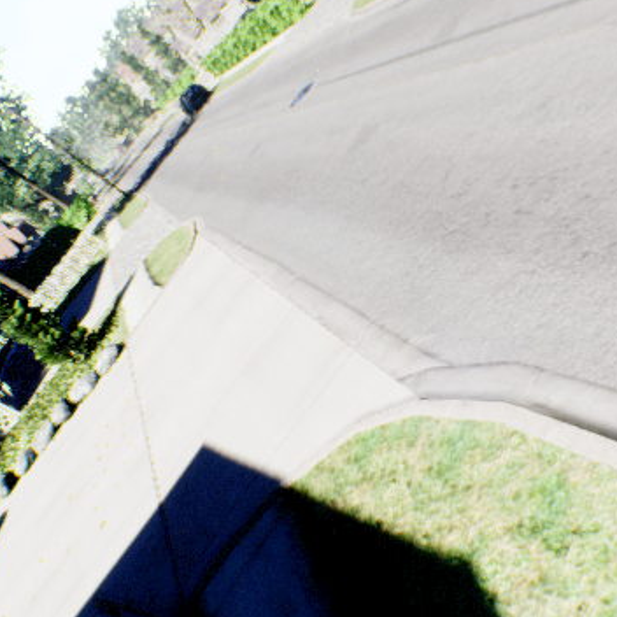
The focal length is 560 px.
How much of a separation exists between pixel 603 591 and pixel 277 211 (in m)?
9.90

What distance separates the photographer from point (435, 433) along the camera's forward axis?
4411 mm

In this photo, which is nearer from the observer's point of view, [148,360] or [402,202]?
[402,202]

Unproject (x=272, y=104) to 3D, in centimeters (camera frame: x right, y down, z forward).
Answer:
(-121, -745, 2053)

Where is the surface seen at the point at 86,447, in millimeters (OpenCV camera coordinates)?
(-4400, 2804, 12066)

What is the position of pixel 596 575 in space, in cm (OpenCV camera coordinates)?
(155, 143, 287)

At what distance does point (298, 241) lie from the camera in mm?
9752

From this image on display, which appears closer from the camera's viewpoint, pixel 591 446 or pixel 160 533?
pixel 591 446

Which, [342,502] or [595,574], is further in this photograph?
[342,502]

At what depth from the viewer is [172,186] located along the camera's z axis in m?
27.5

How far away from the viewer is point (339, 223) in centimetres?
882

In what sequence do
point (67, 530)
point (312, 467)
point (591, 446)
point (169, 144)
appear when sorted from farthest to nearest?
point (169, 144), point (67, 530), point (312, 467), point (591, 446)

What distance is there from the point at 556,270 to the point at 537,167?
1.60 m

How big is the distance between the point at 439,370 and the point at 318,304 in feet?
9.78

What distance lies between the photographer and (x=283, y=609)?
4.64 m

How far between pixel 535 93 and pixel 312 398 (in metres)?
4.51

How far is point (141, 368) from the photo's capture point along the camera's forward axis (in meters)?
12.5

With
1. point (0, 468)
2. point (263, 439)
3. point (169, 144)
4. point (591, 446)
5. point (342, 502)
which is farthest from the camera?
point (169, 144)

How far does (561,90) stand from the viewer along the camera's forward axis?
6.07 metres

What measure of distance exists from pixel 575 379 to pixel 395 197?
459 centimetres

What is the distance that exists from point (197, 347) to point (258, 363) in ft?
8.92

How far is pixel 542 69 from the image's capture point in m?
6.71

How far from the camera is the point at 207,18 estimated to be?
6506 cm
